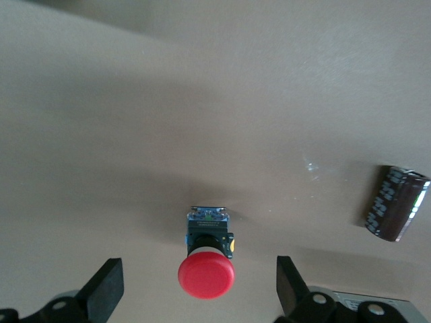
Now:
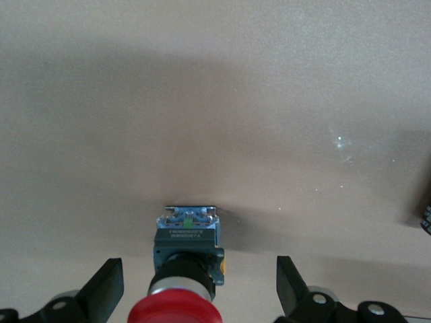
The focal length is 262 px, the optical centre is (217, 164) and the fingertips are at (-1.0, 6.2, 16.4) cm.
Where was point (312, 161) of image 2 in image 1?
[292, 178]
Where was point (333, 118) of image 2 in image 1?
[306, 151]
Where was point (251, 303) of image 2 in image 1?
[247, 282]
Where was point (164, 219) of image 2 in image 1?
[191, 215]
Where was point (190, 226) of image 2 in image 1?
[210, 219]
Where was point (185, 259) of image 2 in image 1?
[208, 239]
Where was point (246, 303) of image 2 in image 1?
[243, 282]
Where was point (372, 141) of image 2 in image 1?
[332, 167]
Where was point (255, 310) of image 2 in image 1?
[251, 287]
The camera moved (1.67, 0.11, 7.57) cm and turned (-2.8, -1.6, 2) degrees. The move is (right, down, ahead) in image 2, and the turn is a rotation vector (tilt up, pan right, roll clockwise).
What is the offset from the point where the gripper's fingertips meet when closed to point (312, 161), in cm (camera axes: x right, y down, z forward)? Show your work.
Same point in image 1: (292, 178)
Lens distortion: small
Without the rotation = (292, 178) rotated by (2.8, 1.6, -2) degrees = (300, 162)
Shift in x = 300 - 312 = -12 px
Pixels from centre = 300 - 217 = 83 px
Depth = (focal length × move right - pixels from centre × move ahead) / shift = (262 × 1.67 - 83 × 7.57) / (-12) = (437.54 - 628.31) / (-12) = -190.77 / (-12) = 15.9 cm
Right of the camera = (x - centre x) × depth / focal length = (312 - 217) × 15.9 / 262 = 5.8 cm
Down from the camera = (y - centre y) × depth / focal length = (161 - 164) × 15.9 / 262 = -0.2 cm
From the fingertips = (right, down, depth) - fingertips = (5.8, -0.2, 15.9) - (-1.0, 6.2, 16.4) = (6.8, -6.4, -0.5) cm
Between the fingers? no
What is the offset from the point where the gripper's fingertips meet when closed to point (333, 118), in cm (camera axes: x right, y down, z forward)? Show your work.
Same point in image 1: (306, 151)
Lens distortion: small
Without the rotation = (306, 151) rotated by (2.8, 1.6, -2) degrees = (314, 135)
Shift in x = 314 - 333 = -19 px
Pixels from centre = 314 - 217 = 97 px
Depth = (focal length × move right - pixels from centre × move ahead) / shift = (262 × 1.67 - 97 × 7.57) / (-19) = (437.54 - 734.29) / (-19) = -296.75 / (-19) = 15.6 cm
Right of the camera = (x - centre x) × depth / focal length = (333 - 217) × 15.6 / 262 = 6.9 cm
Down from the camera = (y - centre y) × depth / focal length = (118 - 164) × 15.6 / 262 = -2.7 cm
From the fingertips = (right, down, depth) - fingertips = (6.9, -2.7, 15.6) - (-1.0, 6.2, 16.4) = (7.9, -8.9, -0.8) cm
Between the fingers? no
